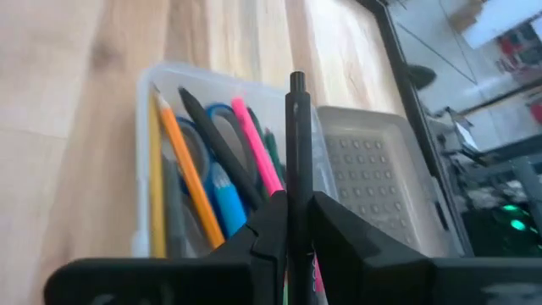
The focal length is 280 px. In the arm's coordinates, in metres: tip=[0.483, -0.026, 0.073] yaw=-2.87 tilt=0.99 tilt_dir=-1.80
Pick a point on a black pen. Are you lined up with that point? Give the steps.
Black pen: pixel (298, 145)
Where the gripper would land, going straight down: (222, 228)
Error right in the image ~ -0.010 m, after correcting for the viewing angle (in raw pixels, the point is right of the landing spot)
Error up in the image ~ 0.016 m
Image right, in the arm's axes = (cos(yaw), sin(yaw)) = (cos(-2.87), sin(-2.87)) = (-0.963, -0.268)
Image up, in the arm's axes = (-sin(yaw), cos(yaw)) = (0.268, -0.963)
Move = error right * image right + error up * image up = -0.010 * (-0.963, -0.268) + 0.016 * (0.268, -0.963) = (0.014, -0.013) m
New position = tip + move = (0.483, -0.026) + (0.014, -0.013) = (0.497, -0.039) m
Length of the move = sqrt(0.014**2 + (-0.013)**2) = 0.019 m
Lined up (within 0.02 m)? 0.019 < 0.02, so yes
